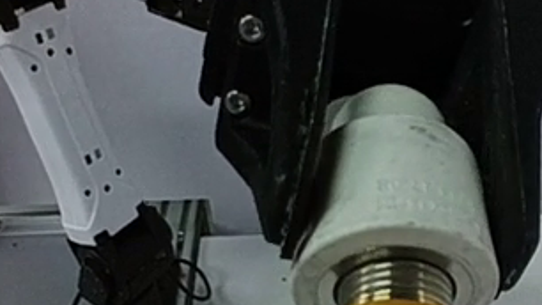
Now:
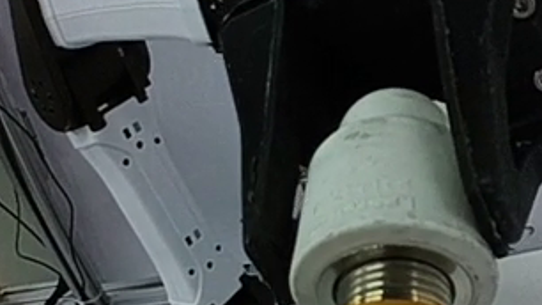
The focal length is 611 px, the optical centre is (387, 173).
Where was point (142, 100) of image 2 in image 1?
[59, 7]
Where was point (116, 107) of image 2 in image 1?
[31, 10]
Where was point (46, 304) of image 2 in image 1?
out of view
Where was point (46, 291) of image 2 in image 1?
out of view
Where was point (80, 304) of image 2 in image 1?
out of view
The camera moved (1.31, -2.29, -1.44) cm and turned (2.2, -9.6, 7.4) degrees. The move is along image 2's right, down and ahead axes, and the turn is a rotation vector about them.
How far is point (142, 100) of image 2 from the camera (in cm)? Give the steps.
Match in image 1: (59, 7)
Lens distortion: too large to triangulate
Depth ≈ 46.5 cm
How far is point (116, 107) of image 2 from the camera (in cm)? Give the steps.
Match in image 1: (31, 10)
Lens distortion: too large to triangulate
Depth ≈ 44.4 cm
